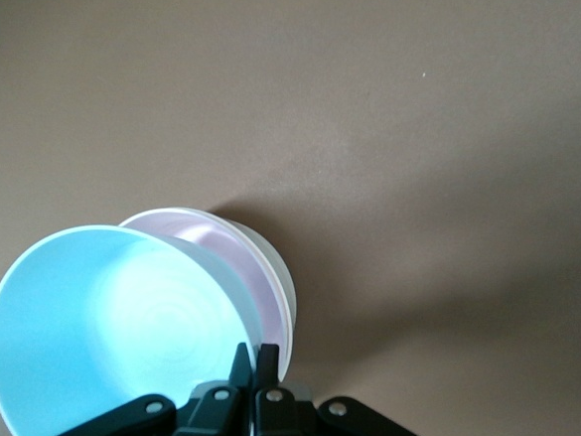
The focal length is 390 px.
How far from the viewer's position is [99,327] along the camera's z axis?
19.1 cm

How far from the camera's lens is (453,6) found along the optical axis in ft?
0.628

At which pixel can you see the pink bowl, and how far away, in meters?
(225,247), 0.219 meters

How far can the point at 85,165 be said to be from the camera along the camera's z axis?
10.49 inches

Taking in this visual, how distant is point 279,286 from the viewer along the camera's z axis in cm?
20.3

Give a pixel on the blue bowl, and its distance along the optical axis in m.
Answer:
[104,324], 0.192 m

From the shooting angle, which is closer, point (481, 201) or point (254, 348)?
point (254, 348)

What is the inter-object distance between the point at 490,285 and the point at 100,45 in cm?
27.9

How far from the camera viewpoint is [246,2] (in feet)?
0.733

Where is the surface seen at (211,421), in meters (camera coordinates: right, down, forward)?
(-0.022, 0.056, 0.103)

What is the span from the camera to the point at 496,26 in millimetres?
186

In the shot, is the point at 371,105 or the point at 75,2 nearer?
the point at 371,105

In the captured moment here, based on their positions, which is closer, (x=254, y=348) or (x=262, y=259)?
(x=254, y=348)

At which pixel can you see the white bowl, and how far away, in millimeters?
[274,264], 212 millimeters

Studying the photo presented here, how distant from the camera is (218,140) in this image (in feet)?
0.773

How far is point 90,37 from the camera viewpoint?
257 mm

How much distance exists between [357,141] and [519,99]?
0.080 metres

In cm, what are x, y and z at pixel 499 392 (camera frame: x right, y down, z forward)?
(10.9, 9.2, 19.9)

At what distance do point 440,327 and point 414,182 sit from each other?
79mm

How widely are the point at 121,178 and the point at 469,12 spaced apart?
22.5 centimetres
